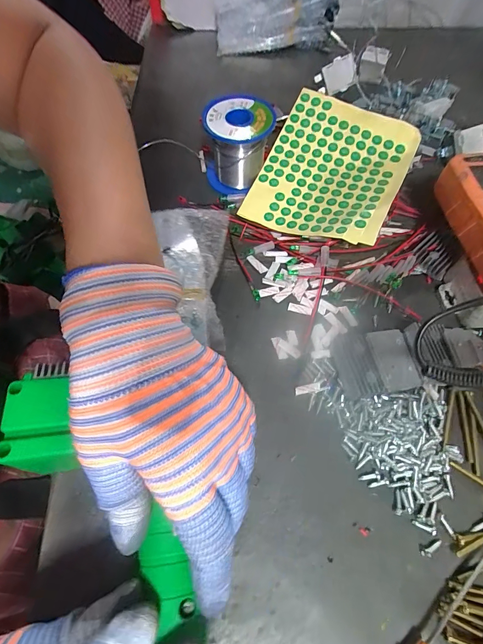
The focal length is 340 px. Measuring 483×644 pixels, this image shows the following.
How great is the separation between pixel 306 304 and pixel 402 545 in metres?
0.175

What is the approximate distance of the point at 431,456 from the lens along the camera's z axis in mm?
228

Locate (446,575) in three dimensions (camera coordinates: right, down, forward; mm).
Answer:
(121, 150, 202)

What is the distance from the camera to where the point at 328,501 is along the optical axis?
220mm

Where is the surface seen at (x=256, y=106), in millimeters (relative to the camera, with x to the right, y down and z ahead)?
(13, -199, 316)

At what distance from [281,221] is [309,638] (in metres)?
0.302

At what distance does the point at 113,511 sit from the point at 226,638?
0.335 ft

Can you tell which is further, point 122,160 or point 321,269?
point 321,269

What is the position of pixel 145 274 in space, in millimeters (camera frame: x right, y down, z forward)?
(-45, -22, 158)

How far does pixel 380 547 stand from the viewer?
0.210 m

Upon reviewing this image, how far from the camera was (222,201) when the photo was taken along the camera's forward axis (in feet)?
1.119

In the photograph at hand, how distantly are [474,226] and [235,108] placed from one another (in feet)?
0.752

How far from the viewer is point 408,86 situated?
15.26 inches

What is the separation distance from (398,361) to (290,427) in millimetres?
91

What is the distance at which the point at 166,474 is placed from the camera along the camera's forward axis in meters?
0.139

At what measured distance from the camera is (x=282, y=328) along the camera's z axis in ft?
0.899

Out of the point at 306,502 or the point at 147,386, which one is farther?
the point at 306,502

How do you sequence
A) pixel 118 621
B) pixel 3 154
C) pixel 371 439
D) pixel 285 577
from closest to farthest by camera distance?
pixel 118 621 < pixel 285 577 < pixel 371 439 < pixel 3 154

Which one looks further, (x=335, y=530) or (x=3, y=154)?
(x=3, y=154)

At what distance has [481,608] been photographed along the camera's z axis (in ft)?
0.638

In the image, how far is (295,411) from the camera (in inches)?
9.67

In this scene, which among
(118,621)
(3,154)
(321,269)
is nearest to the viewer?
(118,621)

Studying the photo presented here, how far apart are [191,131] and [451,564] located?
1.640 feet
